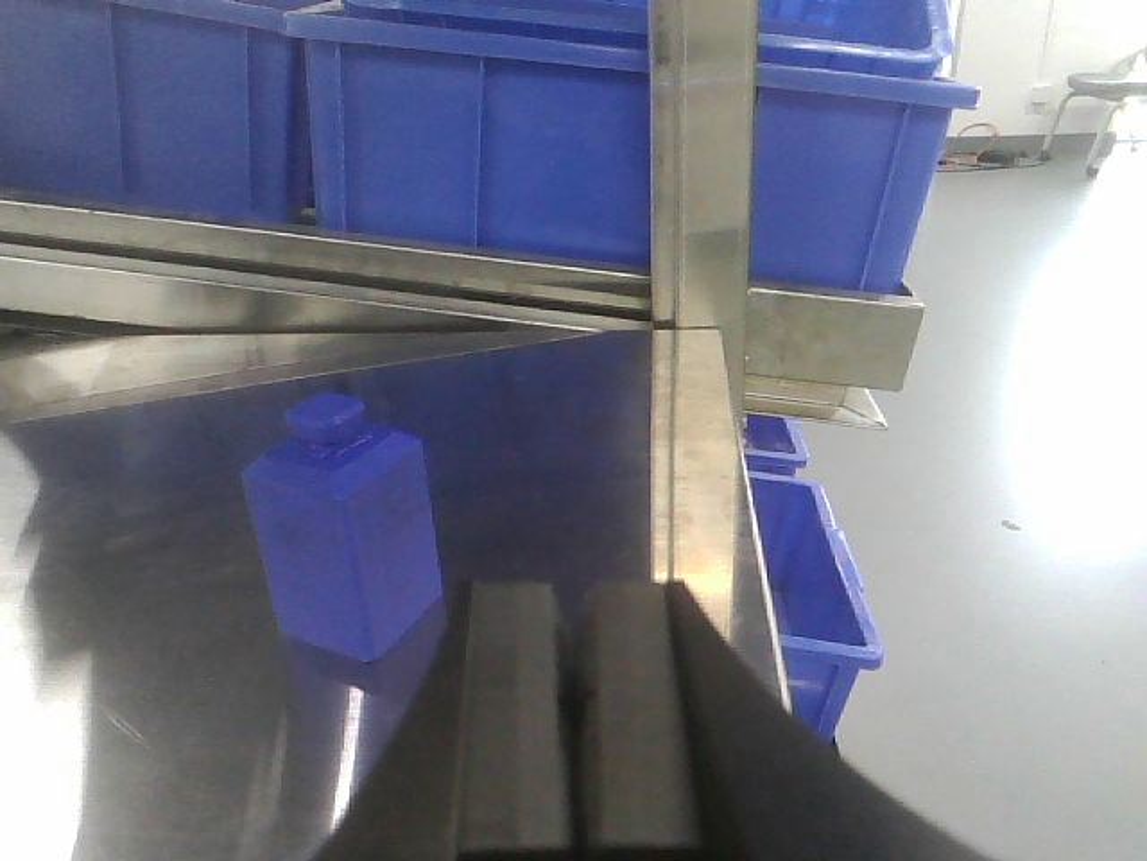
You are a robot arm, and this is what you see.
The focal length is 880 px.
**Which is at less depth: the large blue bin at (x=814, y=662) or the small blue cube?**
small blue cube

**Planning a pinch grasp on the small blue cube: how wide is it, in inches? Number only.**
2.3

